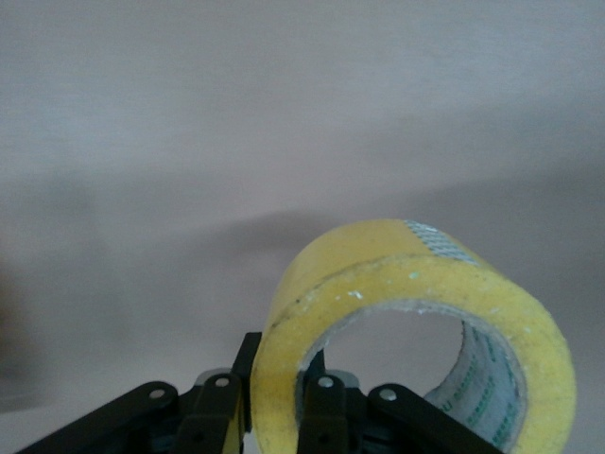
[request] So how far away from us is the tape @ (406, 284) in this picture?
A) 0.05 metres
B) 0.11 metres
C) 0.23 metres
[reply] B
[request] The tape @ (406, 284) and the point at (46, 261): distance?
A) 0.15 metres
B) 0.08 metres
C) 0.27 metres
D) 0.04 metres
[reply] C
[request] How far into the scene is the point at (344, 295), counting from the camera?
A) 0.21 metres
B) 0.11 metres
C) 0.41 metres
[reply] B
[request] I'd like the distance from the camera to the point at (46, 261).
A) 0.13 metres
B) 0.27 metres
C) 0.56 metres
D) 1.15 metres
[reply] B
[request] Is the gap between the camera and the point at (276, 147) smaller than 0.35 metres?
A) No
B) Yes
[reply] B
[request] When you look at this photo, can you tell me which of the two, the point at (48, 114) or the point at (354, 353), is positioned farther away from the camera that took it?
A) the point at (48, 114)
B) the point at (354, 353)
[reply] B
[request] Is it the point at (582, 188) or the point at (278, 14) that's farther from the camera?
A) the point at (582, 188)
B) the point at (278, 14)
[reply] A
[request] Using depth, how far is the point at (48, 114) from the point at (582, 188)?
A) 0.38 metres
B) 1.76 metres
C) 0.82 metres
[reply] A
